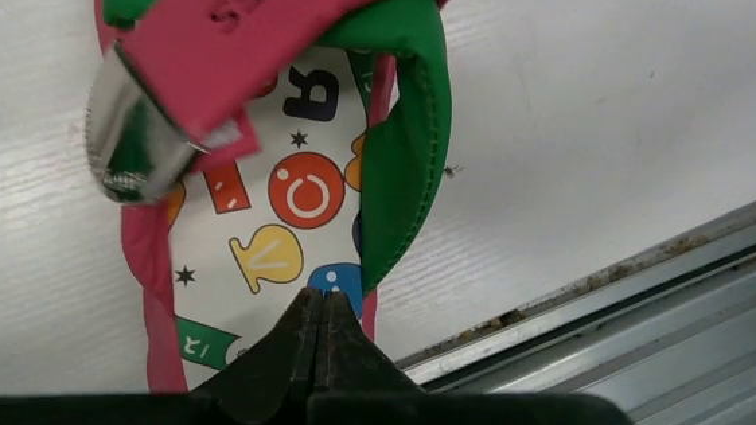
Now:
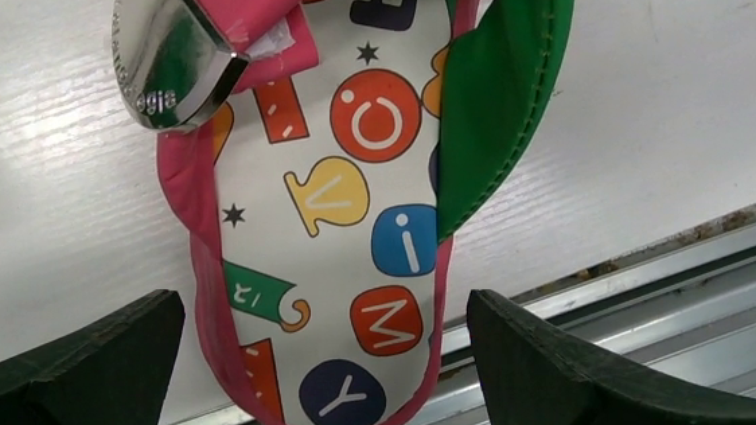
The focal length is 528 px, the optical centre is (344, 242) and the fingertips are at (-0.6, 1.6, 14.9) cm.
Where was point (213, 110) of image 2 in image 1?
[173, 188]
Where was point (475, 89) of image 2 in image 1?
[386, 168]
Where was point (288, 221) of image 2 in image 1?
[233, 280]
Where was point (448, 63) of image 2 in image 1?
[365, 147]
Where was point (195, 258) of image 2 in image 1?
[149, 316]
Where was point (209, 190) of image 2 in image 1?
[164, 254]
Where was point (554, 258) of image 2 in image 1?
[468, 310]
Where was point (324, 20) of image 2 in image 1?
[262, 113]
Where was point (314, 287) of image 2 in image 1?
[257, 338]
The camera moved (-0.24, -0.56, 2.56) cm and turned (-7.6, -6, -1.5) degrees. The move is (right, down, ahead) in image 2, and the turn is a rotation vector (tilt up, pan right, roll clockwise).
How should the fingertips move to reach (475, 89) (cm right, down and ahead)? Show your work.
In image 1: (386, 168)
Lens distortion: small
With the camera's turn undone = (386, 168) rotated by (7.6, 6, 1.5) degrees = (447, 95)
Parallax in x = 447 − 475 = -28 px
Pixels from centre = 447 − 344 = 103 px
Depth = (focal length × move right − pixels from centre × move ahead) / parallax = (528 × (-0.24) − 103 × 2.56) / (-28) = (-126.72 − 263.68) / (-28) = -390.4 / (-28) = 13.9 cm
Right of the camera = (x − centre x) × depth / focal length = (475 − 344) × 13.9 / 528 = 3.4 cm
Down from the camera = (y − centre y) × depth / focal length = (89 − 242) × 13.9 / 528 = -4.0 cm
From the fingertips = (right, down, depth) − fingertips = (3.4, -4.0, 13.9) − (-0.6, 1.6, 14.9) = (4.0, -5.6, -1.0) cm
Would closing now pinch that exact spot? no
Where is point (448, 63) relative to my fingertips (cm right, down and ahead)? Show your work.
In image 1: (365, 147)
Lens distortion: small
With the camera's turn undone = (365, 147) rotated by (7.6, 6, 1.5) degrees = (426, 72)
Parallax in x = 426 − 448 = -22 px
Pixels from centre = 426 − 344 = 82 px
Depth = (focal length × move right − pixels from centre × move ahead) / parallax = (528 × (-0.24) − 82 × 2.56) / (-22) = (-126.72 − 209.92) / (-22) = -336.64 / (-22) = 15.3 cm
Right of the camera = (x − centre x) × depth / focal length = (448 − 344) × 15.3 / 528 = 3.0 cm
Down from the camera = (y − centre y) × depth / focal length = (63 − 242) × 15.3 / 528 = -5.2 cm
From the fingertips = (right, down, depth) − fingertips = (3.0, -5.2, 15.3) − (-0.6, 1.6, 14.9) = (3.6, -6.8, 0.4) cm
Would closing now pinch that exact spot? no
